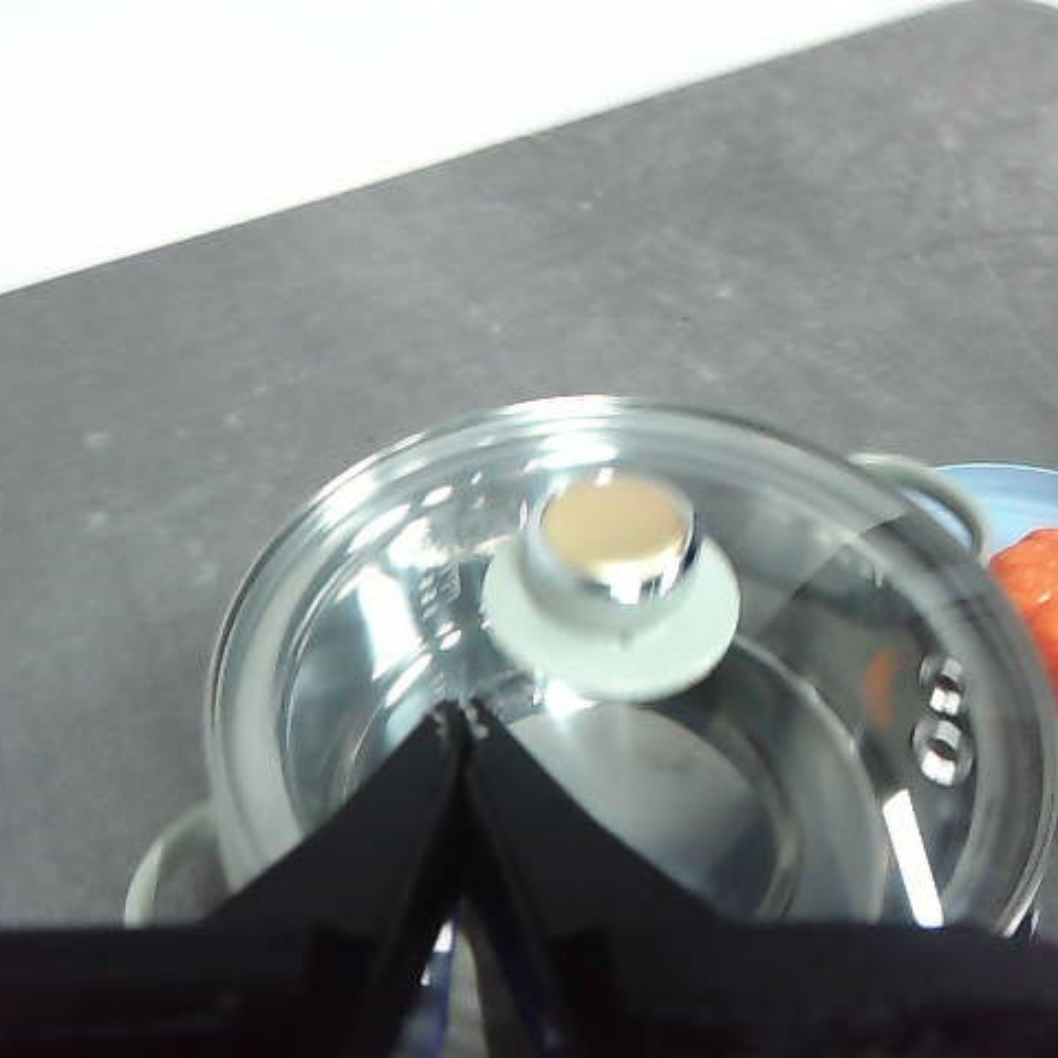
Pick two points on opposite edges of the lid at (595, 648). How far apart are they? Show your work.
True span: about 24.1 cm
Edge pixels: (231, 613), (1047, 692)
Apparent span = sqrt((1047 - 231)^2 + (692 - 613)^2) = 820 px
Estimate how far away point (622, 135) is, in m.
0.836
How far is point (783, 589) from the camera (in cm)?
35.9
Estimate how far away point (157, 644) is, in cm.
49.6
